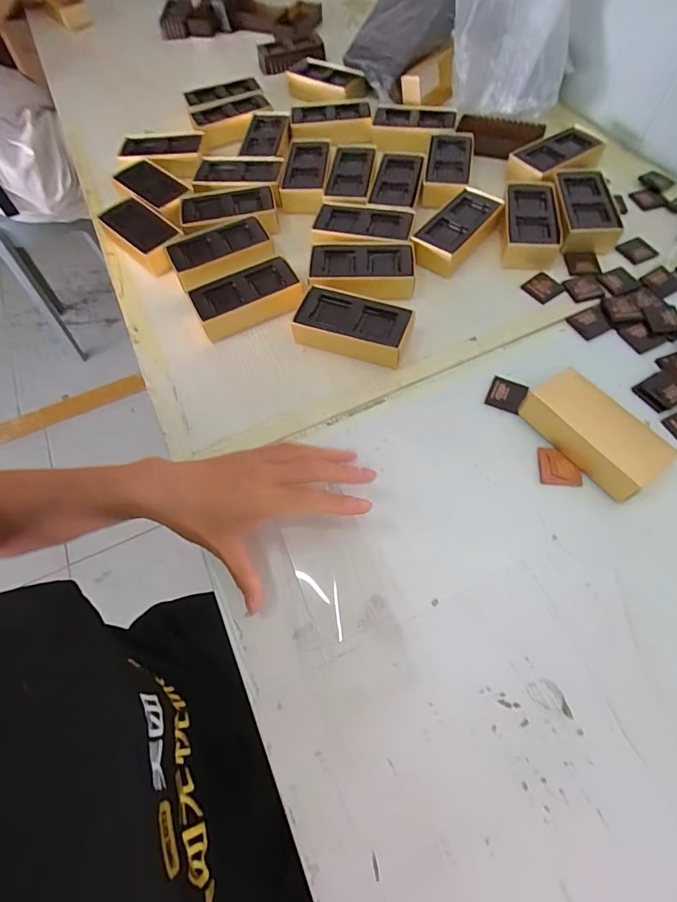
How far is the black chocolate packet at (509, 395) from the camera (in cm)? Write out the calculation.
Edge pixels: (488, 388), (524, 401)
Physical size ≈ 3.5 cm
Apparent size = √((524 - 488)² + (401 - 388)²) = 38 px
Focal length ≈ 450 px
Distance = focal length × physical size / apparent size = 450 × 3.5 / 38 = 41.4 cm
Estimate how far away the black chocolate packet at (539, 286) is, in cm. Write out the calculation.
Edge pixels: (520, 287), (564, 290)
Physical size ≈ 4.8 cm
Apparent size = √((564 - 520)² + (290 - 287)²) = 44 px
Distance = focal length × physical size / apparent size = 450 × 4.8 / 44 = 49.1 cm
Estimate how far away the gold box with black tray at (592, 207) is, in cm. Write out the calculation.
Edge pixels: (597, 170), (597, 255)
Physical size ≈ 9.9 cm
Apparent size = 255 - 170 = 85 px
Distance = focal length × physical size / apparent size = 450 × 9.9 / 85 = 52.4 cm
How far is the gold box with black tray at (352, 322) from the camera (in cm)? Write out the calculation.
Edge pixels: (296, 311), (405, 340)
Physical size ≈ 11.5 cm
Apparent size = √((405 - 296)² + (340 - 311)²) = 113 px
Distance = focal length × physical size / apparent size = 450 × 11.5 / 113 = 45.8 cm
